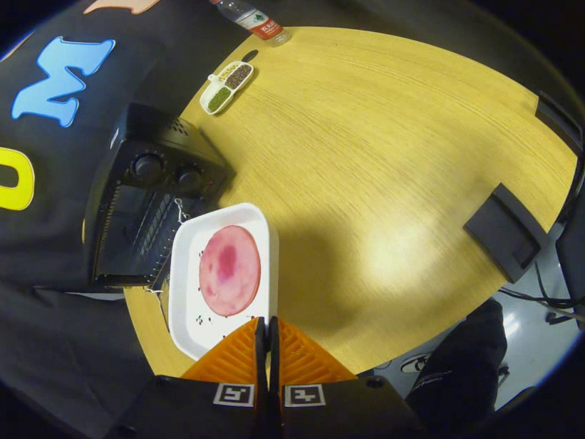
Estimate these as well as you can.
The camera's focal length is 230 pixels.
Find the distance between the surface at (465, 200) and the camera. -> 0.163 metres
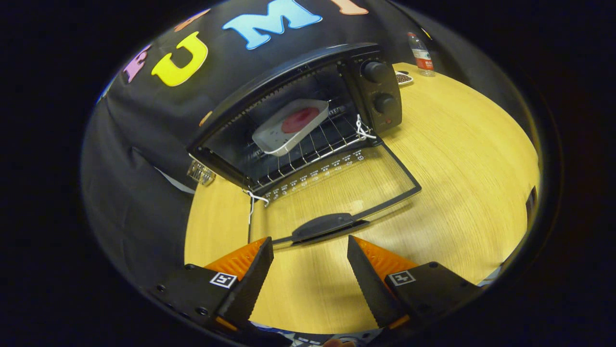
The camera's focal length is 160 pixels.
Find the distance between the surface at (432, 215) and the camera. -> 0.145 metres
